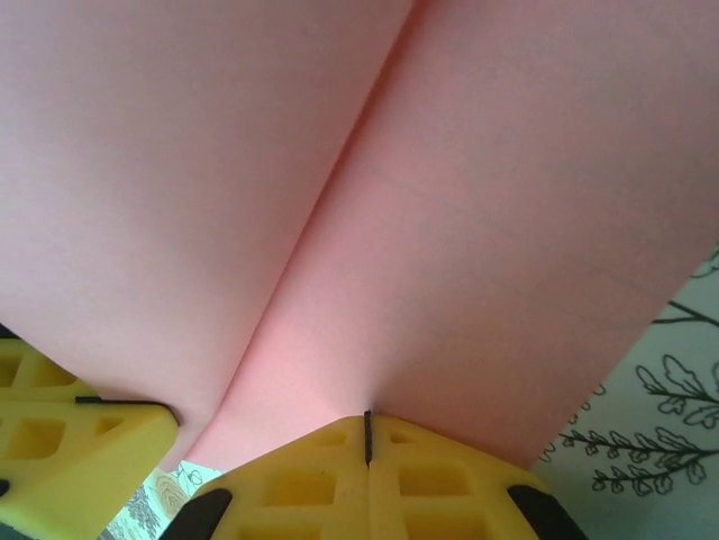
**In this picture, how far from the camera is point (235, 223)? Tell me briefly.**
The depth is 8.5 cm.

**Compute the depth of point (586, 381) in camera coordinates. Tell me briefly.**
Around 6.3 cm.

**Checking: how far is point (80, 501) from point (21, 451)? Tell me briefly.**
They're about 1.8 cm apart.

